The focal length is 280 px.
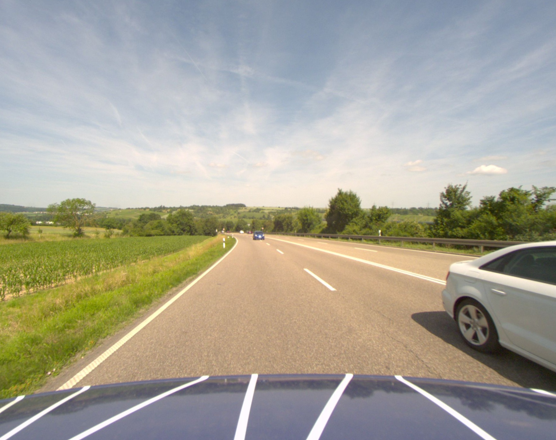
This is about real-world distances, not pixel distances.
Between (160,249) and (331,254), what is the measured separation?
822 inches

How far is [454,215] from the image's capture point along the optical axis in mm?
22393

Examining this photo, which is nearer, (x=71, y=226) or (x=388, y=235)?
(x=388, y=235)

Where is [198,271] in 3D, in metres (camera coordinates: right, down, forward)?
(-3.27, 2.09, 11.07)

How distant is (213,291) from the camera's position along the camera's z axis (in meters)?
7.65

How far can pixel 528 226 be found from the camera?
16.5m

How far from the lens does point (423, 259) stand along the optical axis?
212 inches

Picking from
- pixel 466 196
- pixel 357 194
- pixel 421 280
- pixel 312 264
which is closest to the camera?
pixel 421 280

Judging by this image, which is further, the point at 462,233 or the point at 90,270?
the point at 462,233

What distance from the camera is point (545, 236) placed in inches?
611

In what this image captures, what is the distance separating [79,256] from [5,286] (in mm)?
13605

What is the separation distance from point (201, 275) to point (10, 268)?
12885 millimetres

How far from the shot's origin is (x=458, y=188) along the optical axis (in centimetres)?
2278

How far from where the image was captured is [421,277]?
182 inches

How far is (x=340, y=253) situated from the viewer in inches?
746

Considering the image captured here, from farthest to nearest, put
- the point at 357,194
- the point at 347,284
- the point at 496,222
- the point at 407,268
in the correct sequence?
1. the point at 357,194
2. the point at 496,222
3. the point at 347,284
4. the point at 407,268

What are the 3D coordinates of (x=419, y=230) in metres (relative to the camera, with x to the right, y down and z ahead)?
(13.27, 1.04, 27.81)

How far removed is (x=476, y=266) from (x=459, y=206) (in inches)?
876

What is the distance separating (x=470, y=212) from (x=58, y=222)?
3381 inches

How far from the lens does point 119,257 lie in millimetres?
19912

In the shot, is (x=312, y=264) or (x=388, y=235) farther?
(x=388, y=235)

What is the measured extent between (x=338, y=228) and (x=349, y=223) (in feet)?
9.50

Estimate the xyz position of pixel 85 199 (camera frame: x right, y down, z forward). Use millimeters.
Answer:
(-52949, -5562, 72725)
